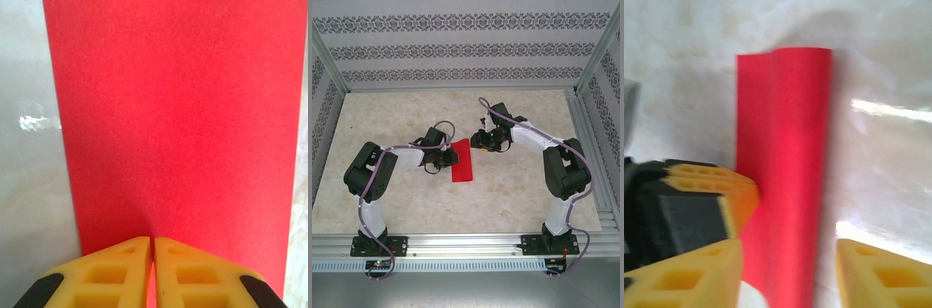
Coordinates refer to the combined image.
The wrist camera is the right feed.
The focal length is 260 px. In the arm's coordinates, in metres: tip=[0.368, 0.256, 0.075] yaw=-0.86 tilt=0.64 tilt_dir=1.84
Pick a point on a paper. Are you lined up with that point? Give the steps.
Paper: at (784, 150)
Spot straight below the gripper: (856, 194)
Offset right in the image: about -0.032 m
Offset up in the image: about 0.027 m
Image right, in the arm's axes = (cos(yaw), sin(yaw)) = (cos(-0.86), sin(-0.86)) = (0.652, -0.758)
Image up, in the arm's axes = (-sin(yaw), cos(yaw)) = (0.758, 0.652)
Move = offset right * image right + offset up * image up = -0.032 * (0.652, -0.758) + 0.027 * (0.758, 0.652) = (0.000, 0.042) m
Target = tip + move = (0.368, 0.256) + (0.000, 0.042) = (0.368, 0.298) m
Length of the move = sqrt(0.000^2 + 0.042^2) = 0.042 m
Lined up (within 0.02 m)? 0.042 >= 0.02, so no
